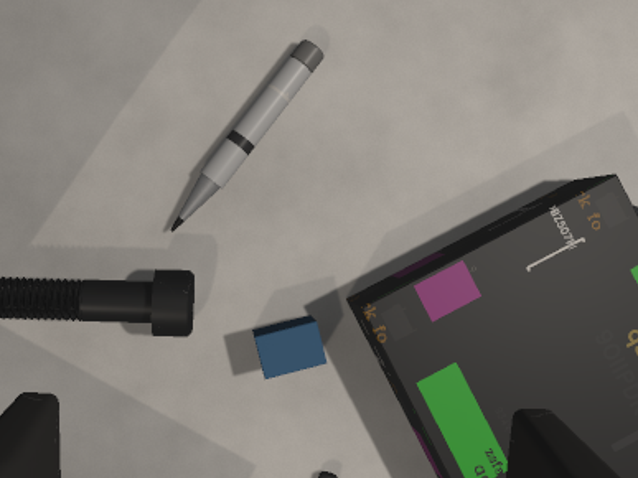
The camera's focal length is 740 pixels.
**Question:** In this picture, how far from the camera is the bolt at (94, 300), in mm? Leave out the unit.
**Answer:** 329

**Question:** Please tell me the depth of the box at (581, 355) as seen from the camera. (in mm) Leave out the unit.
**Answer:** 341

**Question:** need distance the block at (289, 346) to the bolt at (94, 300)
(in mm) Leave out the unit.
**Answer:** 91

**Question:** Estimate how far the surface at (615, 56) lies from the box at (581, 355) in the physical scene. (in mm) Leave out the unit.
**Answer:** 154

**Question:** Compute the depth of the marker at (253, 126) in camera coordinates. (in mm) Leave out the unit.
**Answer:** 348

